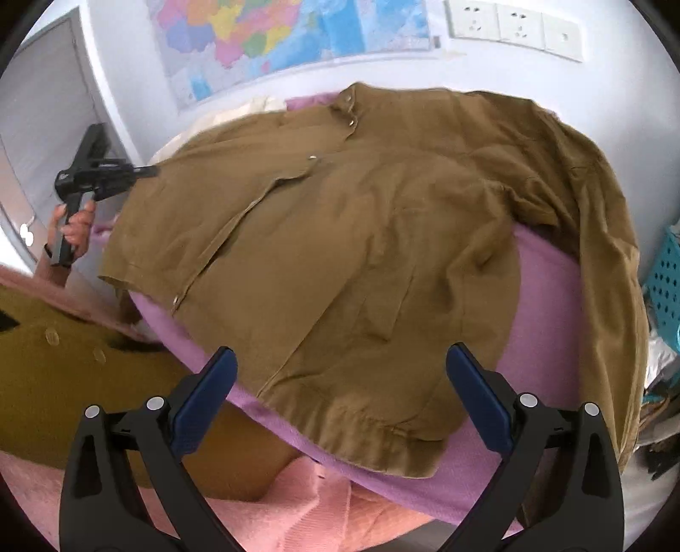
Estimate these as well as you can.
Prompt: For the pink-purple sheet at x=548, y=297 and pixel x=228, y=102, whose distance to the camera is larger?
Response: pixel x=228, y=102

Prompt: Tell me the distance from the camera to pixel x=255, y=97. [m] No need to be exact. Just the number.
Response: 0.58

Prompt: pixel x=474, y=410 or pixel x=550, y=300 nearer to camera
Response: pixel x=474, y=410

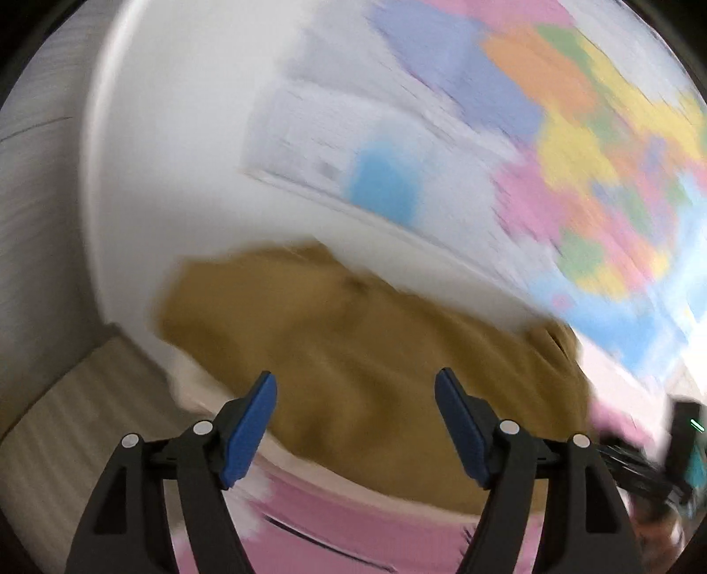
Prompt: For the mustard-brown garment at x=354, y=353 and the colourful world map poster at x=553, y=133, whose distance to the camera is larger?
Response: colourful world map poster

Prompt: Tell me the distance from the camera to pixel x=169, y=269. [m] No need to be exact. Just the number.
Response: 0.59

Prompt: the white wall at x=177, y=155 or pixel x=491, y=90 nearer to camera
Response: pixel x=491, y=90

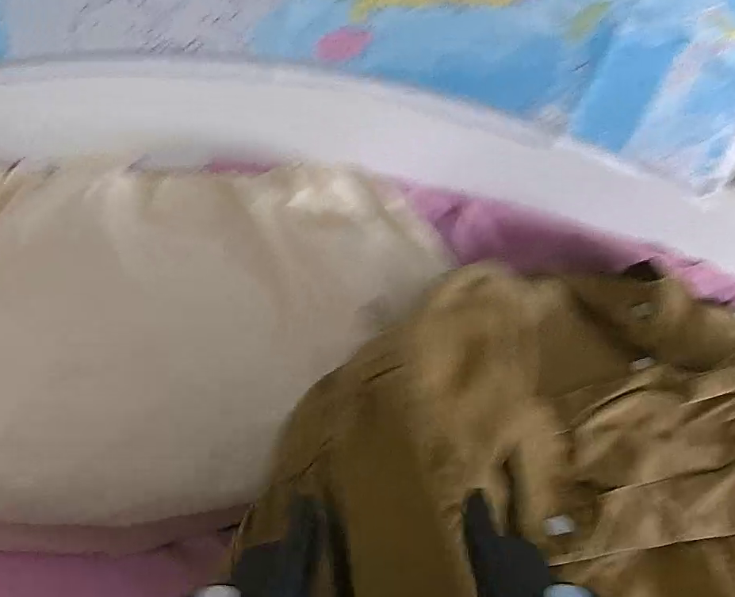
Prompt: For the brown button-up jacket at x=623, y=410 and the large cream pillow at x=84, y=346, whose distance to the camera is larger?
Response: brown button-up jacket

Prompt: Tell me the distance from the camera to pixel x=598, y=244. [m] No need to be exact. Just the number.
Response: 0.51

Prompt: pixel x=321, y=294 or pixel x=236, y=154 nearer to camera
Response: pixel x=321, y=294

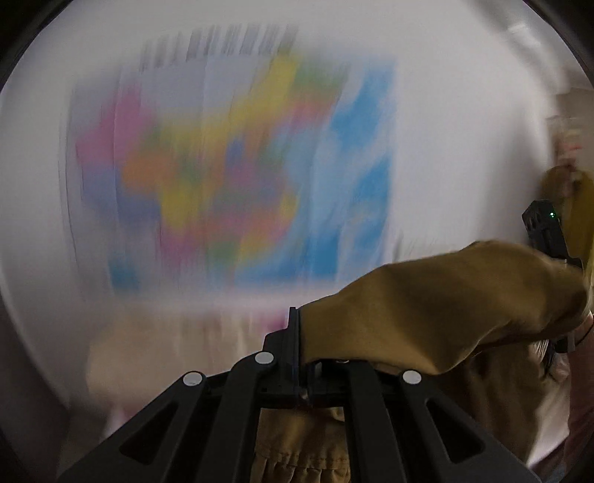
Prompt: Tell me the distance from the camera to the colourful wall map at x=241, y=167. [m] No need to be exact. Just the number.
Response: 0.47

